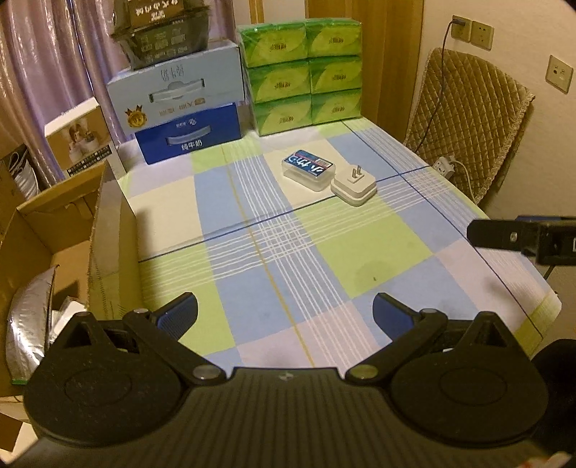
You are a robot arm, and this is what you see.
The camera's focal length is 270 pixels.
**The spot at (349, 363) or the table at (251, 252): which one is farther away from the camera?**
The table at (251, 252).

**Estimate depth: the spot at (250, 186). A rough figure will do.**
47cm.

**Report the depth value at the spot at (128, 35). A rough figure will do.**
33cm.

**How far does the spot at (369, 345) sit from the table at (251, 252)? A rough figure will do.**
20cm.

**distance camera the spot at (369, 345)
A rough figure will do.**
27cm.

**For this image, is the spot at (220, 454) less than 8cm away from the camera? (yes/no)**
Yes.

